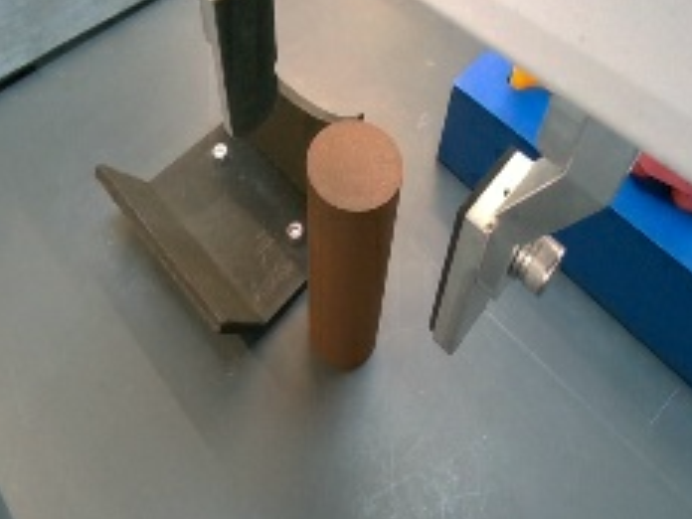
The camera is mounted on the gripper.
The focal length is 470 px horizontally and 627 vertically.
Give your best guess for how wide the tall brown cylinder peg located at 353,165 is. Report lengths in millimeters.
Around 33 millimeters, I'd say.
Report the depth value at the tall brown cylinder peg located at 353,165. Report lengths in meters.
0.190 meters, roughly.
